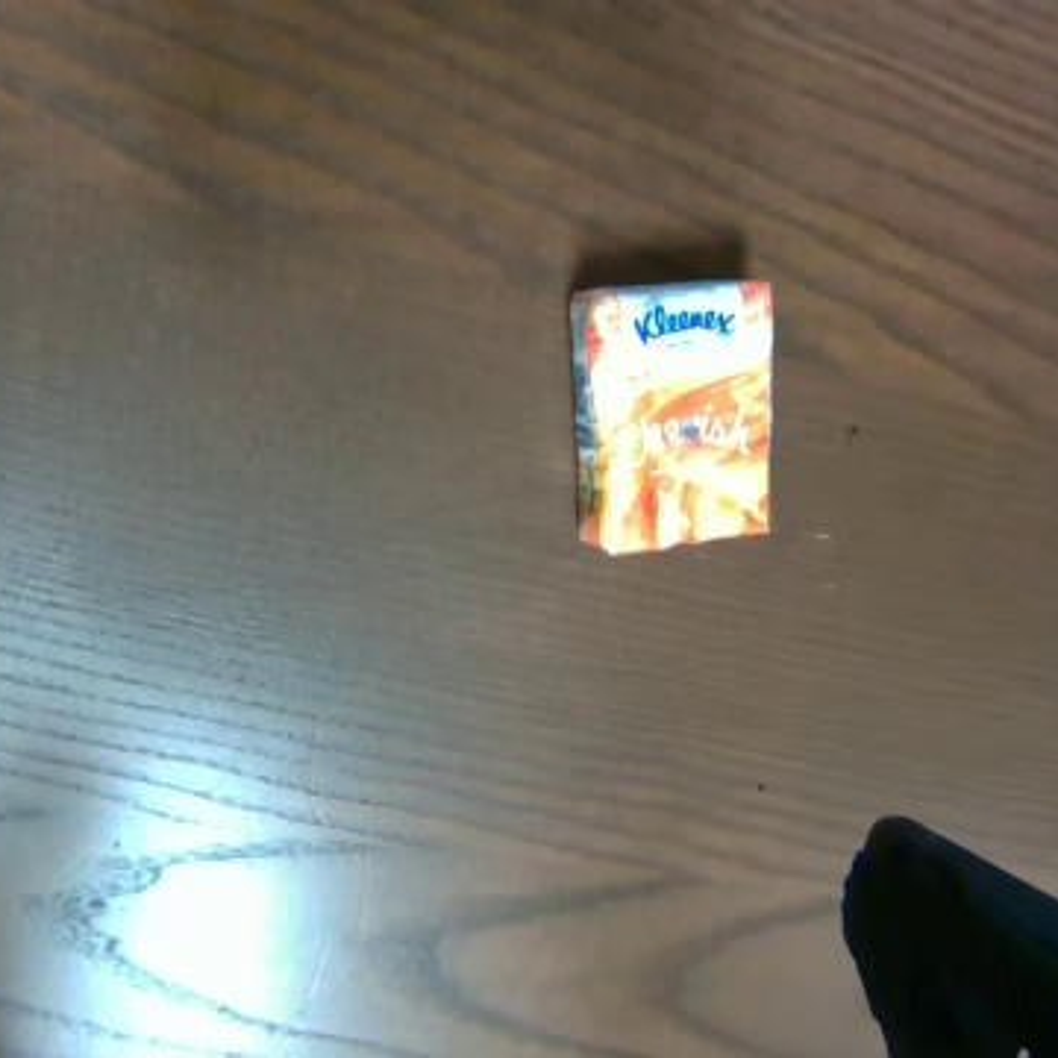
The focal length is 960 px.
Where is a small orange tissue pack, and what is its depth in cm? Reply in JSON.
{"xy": [671, 342], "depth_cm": 26.1}
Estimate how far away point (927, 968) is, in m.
0.083
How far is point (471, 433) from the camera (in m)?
0.286
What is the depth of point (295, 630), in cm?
28.8
